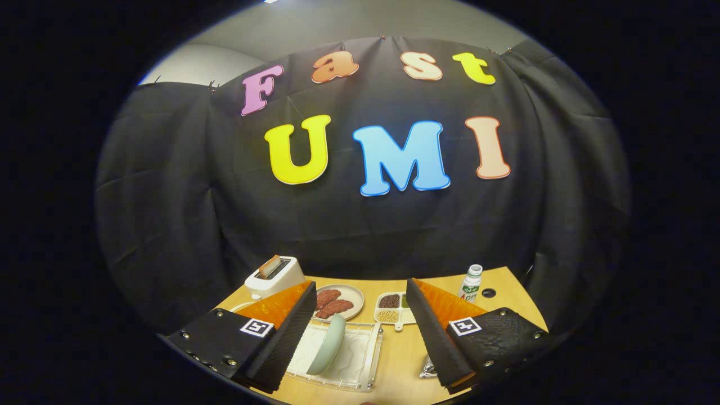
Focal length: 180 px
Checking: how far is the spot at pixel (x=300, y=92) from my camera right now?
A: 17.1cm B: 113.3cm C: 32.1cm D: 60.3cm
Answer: D
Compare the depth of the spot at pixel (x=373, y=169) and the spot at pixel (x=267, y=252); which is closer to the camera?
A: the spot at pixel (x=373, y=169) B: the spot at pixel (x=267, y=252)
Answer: A
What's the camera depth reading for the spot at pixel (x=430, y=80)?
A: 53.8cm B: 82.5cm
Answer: A
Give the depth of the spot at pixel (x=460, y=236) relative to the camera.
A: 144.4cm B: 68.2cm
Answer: B
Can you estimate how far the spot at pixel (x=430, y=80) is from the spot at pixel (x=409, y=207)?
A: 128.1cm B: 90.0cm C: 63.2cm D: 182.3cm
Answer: C
